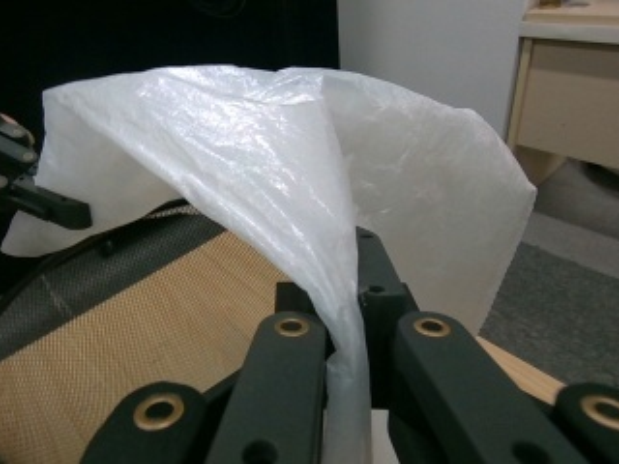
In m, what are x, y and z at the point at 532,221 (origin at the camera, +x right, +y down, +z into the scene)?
(0.837, -0.040, 1.592)

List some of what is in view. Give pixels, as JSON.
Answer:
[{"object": "bag", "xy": [277, 136]}]

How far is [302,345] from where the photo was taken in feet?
0.216

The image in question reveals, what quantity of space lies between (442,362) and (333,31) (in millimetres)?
1844

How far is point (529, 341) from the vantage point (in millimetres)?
1180

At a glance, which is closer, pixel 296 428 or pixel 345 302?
pixel 296 428

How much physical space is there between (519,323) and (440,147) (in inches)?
48.37

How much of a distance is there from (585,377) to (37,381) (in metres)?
1.193

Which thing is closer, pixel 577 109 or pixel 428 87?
pixel 577 109

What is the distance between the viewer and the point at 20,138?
24.9 cm

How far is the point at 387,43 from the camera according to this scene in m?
1.581

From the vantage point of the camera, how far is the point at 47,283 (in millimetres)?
1622

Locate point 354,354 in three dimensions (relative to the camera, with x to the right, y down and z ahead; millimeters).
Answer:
(9, 23, 79)

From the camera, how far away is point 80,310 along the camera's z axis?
1.485m

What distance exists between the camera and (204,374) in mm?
518

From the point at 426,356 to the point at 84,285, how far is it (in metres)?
1.773

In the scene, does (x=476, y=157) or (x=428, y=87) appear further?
(x=428, y=87)

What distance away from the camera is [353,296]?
84 mm
